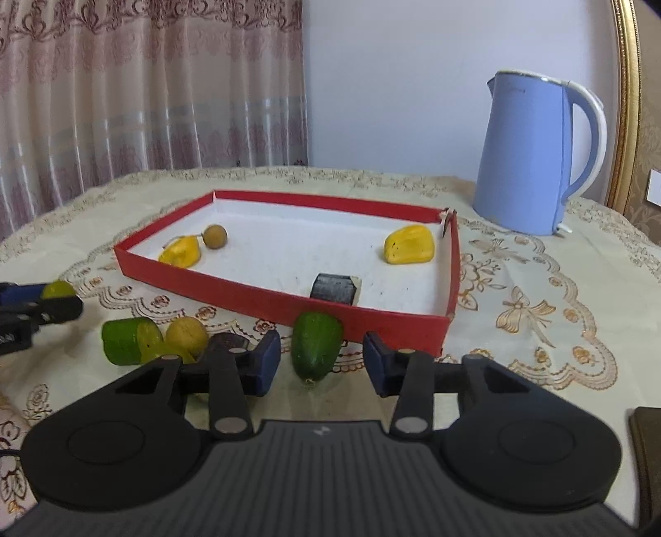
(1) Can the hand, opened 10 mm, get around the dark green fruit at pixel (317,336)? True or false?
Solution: false
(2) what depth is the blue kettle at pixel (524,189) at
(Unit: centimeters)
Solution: The blue kettle at pixel (524,189) sits about 35 cm away.
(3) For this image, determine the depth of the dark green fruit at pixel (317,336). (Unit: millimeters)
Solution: Looks like 177 mm.
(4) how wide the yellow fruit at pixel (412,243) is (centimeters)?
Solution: roughly 3 cm
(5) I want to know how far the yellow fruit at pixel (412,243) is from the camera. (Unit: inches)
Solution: It's roughly 11 in from the lens.
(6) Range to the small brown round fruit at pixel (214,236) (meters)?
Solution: 0.31 m or so.
